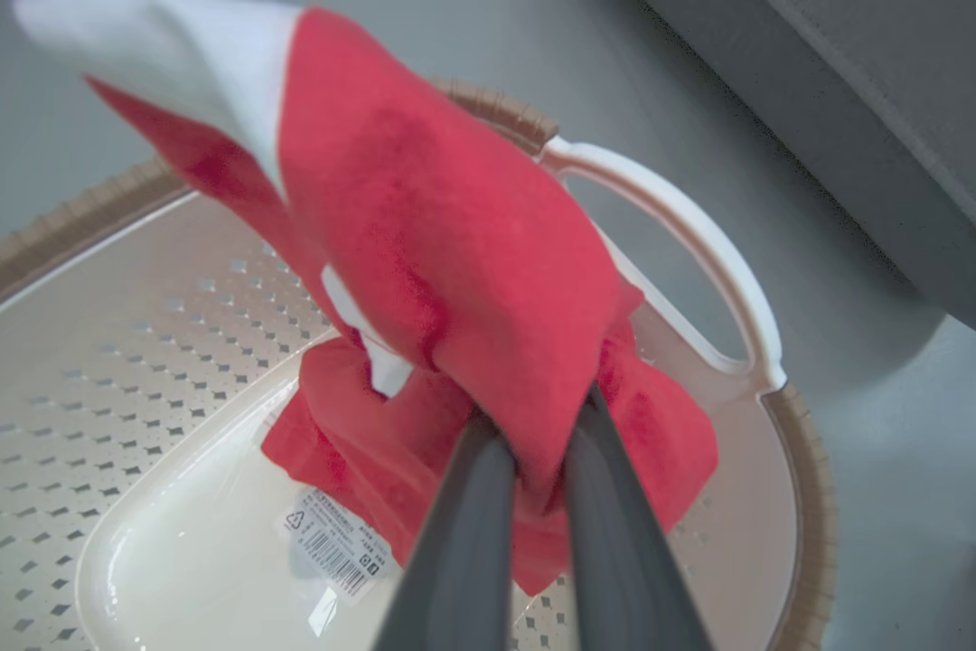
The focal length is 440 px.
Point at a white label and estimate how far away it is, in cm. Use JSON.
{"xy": [331, 536], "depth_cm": 22.9}
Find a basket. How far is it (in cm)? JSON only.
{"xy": [150, 319], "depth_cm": 15.9}
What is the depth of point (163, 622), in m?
0.201
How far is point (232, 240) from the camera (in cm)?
15.9
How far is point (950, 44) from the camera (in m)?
0.208
